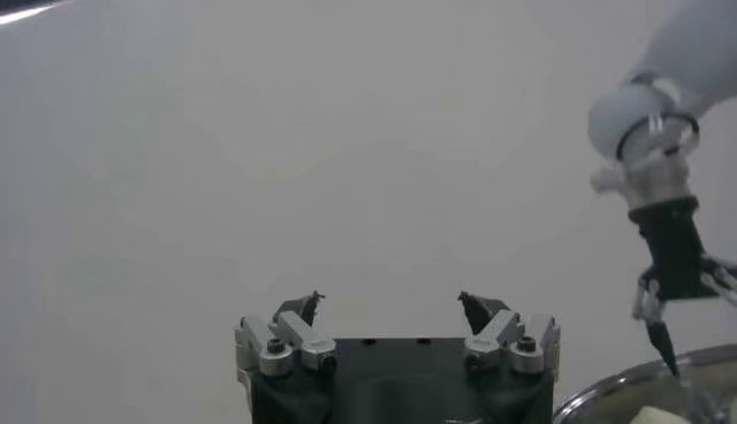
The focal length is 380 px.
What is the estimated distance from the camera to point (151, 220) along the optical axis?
0.718 metres

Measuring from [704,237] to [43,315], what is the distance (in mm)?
1253

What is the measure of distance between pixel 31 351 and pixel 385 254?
647 mm

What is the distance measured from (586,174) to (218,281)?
76.1 cm

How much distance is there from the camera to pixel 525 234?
738 mm

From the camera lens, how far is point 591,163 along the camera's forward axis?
0.787 meters

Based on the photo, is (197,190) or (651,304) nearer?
(651,304)

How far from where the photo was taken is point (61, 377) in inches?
25.87

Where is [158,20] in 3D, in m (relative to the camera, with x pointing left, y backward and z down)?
(0.433, -0.765, -0.394)

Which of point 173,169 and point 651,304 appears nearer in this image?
point 651,304

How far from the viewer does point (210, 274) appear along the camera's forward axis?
707mm

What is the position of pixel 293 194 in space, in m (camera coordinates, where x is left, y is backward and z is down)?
(0.151, -0.740, -0.038)

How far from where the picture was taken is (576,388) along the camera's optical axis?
0.652m

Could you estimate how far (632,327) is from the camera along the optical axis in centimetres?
68.4

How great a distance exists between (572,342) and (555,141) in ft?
1.318

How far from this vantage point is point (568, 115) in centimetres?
80.4

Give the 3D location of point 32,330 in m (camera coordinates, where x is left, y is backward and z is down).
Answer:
(0.599, -0.666, 0.206)

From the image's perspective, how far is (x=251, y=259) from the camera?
0.713 meters

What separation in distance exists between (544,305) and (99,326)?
2.668 ft

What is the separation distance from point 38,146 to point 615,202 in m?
1.122
